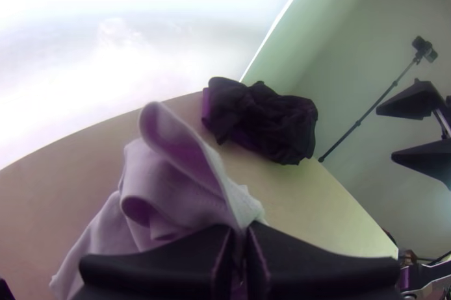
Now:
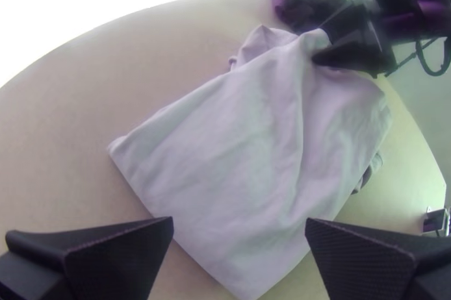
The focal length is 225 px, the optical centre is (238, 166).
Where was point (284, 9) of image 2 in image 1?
[210, 121]
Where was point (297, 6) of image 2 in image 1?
[223, 116]
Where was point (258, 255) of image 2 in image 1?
out of view
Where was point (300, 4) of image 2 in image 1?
[226, 113]
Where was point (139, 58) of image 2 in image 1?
[76, 188]
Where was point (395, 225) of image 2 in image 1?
out of view
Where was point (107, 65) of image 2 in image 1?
[51, 193]
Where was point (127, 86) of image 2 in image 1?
[67, 217]
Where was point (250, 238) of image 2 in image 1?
out of view
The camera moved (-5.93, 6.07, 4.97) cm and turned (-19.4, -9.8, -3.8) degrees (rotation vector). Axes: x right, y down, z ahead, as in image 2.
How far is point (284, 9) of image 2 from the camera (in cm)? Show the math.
Match in image 1: (210, 121)
Lens distortion: too large to triangulate
Depth by eye ≈ 33.7 cm
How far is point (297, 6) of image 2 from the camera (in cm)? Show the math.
Match in image 1: (223, 116)
Lens distortion: too large to triangulate
Depth by eye ≈ 32.9 cm
